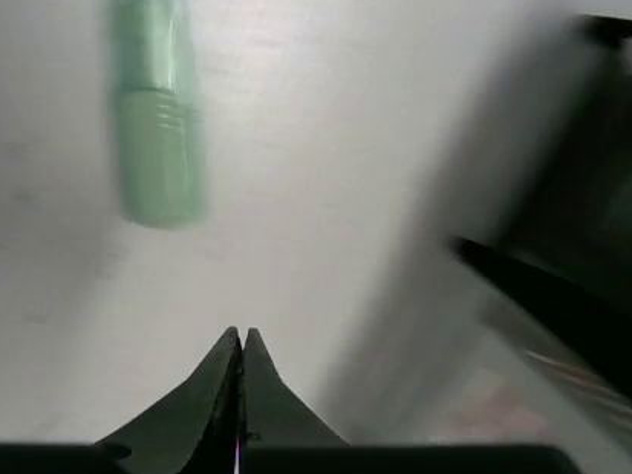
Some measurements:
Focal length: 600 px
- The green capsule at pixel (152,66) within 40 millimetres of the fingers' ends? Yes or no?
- no
